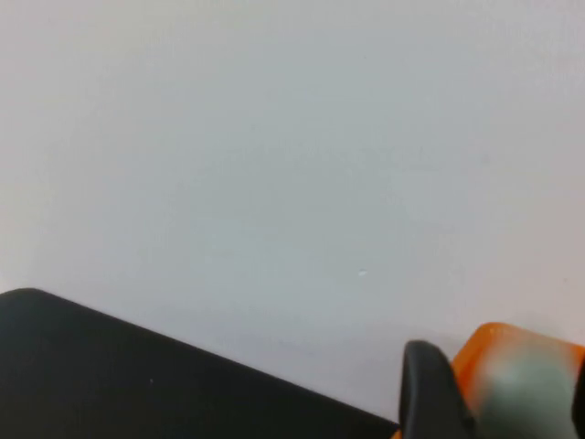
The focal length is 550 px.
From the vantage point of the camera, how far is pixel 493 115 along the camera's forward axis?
0.779 ft

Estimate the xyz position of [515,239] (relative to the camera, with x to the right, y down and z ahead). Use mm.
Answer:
(105, 6, 251)

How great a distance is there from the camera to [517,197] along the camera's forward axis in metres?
0.245

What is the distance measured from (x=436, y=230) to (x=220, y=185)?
0.415ft

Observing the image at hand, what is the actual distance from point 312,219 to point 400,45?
0.332 feet

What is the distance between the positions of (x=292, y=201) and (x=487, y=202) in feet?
0.335

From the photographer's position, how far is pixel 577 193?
0.762 ft

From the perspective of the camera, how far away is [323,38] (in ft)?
0.864

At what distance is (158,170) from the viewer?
337mm

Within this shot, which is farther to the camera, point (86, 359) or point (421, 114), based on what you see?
point (86, 359)

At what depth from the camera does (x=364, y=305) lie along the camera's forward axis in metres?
0.299

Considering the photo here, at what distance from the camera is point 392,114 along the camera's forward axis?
259 millimetres

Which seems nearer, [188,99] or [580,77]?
[580,77]

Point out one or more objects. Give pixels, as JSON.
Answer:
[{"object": "spoon", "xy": [521, 394]}]

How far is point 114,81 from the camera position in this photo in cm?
32.9

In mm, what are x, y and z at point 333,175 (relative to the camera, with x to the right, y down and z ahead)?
(25, -26, 285)
